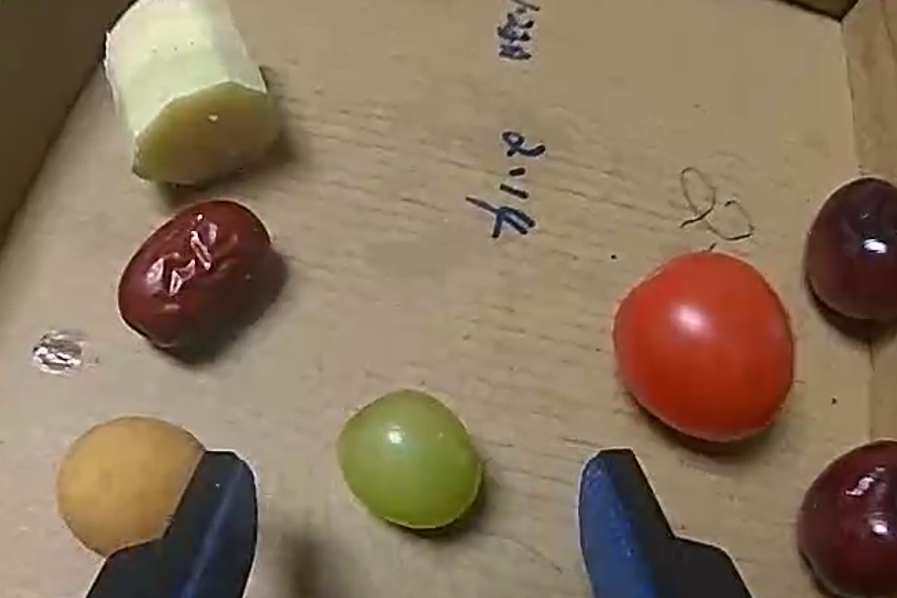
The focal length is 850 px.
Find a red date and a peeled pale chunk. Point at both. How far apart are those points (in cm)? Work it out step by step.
Red date: at (198, 270), depth ≈ 14.8 cm
Peeled pale chunk: at (187, 88), depth ≈ 15.5 cm
Gap in the image plane ≈ 3.5 cm
Depth gap = 15.5 - 14.8 = 0.7 cm
Distance = √(gap in the image plane² + depth gap²) = √(3.5² + 0.7²) = 3.6 cm
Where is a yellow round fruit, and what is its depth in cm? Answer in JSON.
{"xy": [122, 483], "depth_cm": 12.3}
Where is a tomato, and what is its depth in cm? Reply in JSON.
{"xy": [706, 345], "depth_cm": 13.6}
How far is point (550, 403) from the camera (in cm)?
15.7
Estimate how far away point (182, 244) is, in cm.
14.9
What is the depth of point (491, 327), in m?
0.164
